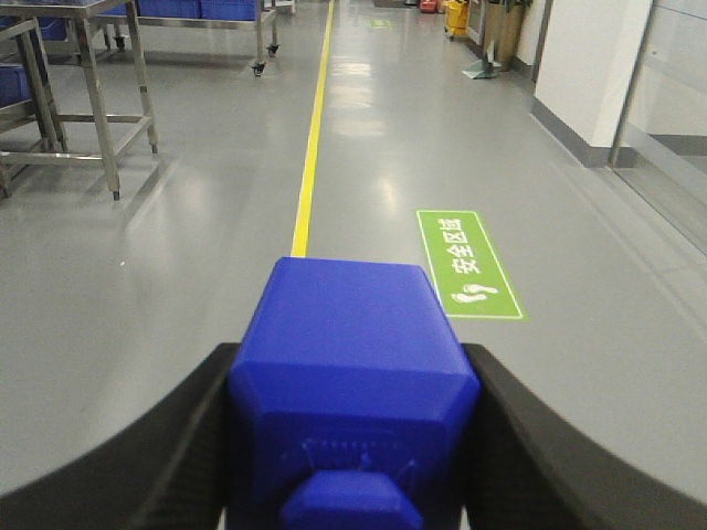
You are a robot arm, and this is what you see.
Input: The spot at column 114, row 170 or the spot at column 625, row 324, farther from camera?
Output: The spot at column 114, row 170
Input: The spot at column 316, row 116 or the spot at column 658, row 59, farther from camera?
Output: The spot at column 316, row 116
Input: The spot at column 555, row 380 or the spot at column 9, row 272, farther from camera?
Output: The spot at column 9, row 272
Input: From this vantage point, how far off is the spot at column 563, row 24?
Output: 10.4ft
